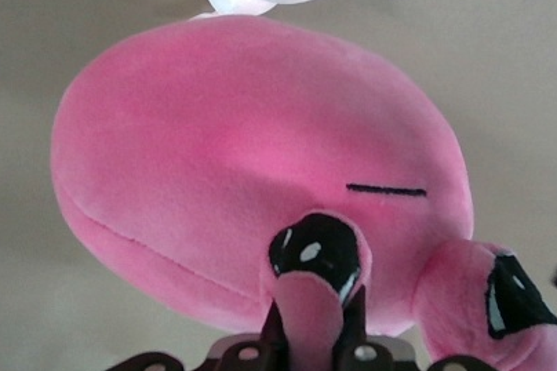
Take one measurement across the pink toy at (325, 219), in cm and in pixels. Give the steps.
Real size ≈ 11.0 cm
Endpoints: (225, 327), (433, 105)
Size in the image = √((433 - 225)² + (327 - 105)²) = 304 px
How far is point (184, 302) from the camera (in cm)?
16.9
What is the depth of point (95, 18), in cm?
43.3
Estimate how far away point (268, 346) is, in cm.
12.2
